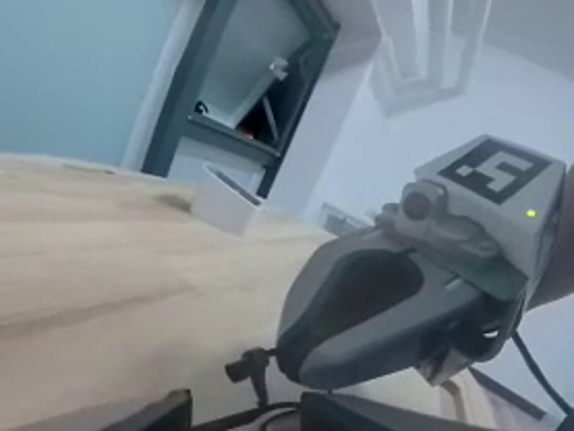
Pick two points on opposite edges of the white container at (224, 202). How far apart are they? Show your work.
Real span ~ 11.5 cm
Edges: (197, 188), (255, 217)
Span in the image = sqrt((255 - 197)**2 + (217 - 188)**2) = 65 px
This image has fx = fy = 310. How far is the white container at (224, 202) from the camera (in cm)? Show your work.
Depth = focal length * real span / span in the image = 310 * 11.5 / 65 = 54.8 cm
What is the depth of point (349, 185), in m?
2.564
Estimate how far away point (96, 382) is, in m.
0.157
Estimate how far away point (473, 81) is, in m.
2.216
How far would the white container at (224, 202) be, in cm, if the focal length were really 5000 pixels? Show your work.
Depth = focal length * real span / span in the image = 5000 * 11.5 / 65 = 884.6 cm
